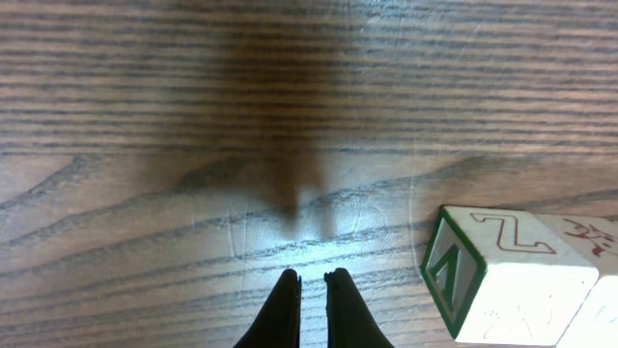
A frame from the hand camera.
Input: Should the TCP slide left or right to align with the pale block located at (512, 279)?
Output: Easy: right.
